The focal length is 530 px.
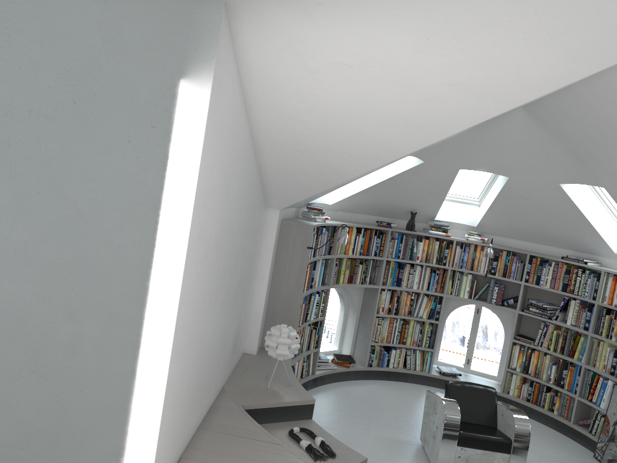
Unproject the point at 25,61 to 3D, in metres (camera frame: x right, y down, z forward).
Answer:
(-1.42, -0.77, 2.67)

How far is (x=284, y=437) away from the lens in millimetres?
4122

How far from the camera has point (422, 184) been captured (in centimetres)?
655

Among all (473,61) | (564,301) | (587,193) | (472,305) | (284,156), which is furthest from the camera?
(472,305)

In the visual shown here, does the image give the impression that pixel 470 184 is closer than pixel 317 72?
No

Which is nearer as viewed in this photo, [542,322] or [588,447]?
[588,447]

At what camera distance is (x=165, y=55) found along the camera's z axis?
2619 millimetres

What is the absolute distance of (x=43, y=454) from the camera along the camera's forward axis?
2.78m

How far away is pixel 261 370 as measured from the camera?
4968 mm

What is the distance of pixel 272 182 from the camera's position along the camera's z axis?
15.2 ft

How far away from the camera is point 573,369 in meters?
6.42

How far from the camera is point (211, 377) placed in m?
3.88

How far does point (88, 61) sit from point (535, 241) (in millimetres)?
6171

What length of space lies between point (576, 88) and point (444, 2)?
2252 mm

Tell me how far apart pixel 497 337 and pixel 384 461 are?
94.0 ft

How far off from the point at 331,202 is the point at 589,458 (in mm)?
4047

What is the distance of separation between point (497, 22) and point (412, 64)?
50cm

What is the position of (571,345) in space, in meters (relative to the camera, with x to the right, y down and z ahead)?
(3.21, 1.58, 6.51)

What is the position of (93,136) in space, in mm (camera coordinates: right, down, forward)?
(-1076, -394, 2668)

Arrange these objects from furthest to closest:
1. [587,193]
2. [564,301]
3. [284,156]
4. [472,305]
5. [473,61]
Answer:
[472,305]
[564,301]
[587,193]
[284,156]
[473,61]

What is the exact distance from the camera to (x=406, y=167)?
6.09 metres

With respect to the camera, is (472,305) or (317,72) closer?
(317,72)

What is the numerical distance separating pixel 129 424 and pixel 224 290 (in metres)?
1.24
